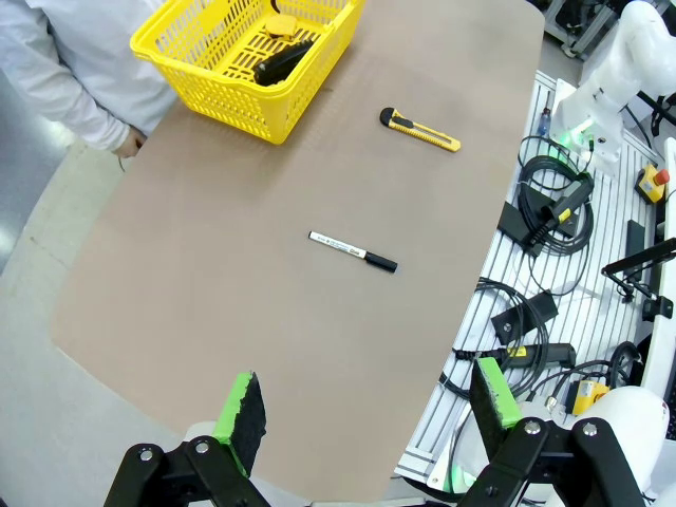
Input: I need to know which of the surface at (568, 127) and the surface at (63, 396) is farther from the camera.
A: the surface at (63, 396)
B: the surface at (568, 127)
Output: A: the surface at (63, 396)
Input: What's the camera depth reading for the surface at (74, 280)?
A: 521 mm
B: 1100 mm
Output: A: 521 mm
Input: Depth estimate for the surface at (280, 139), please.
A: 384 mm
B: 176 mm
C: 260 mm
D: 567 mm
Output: D: 567 mm
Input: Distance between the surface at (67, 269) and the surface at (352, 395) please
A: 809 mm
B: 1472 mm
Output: B: 1472 mm
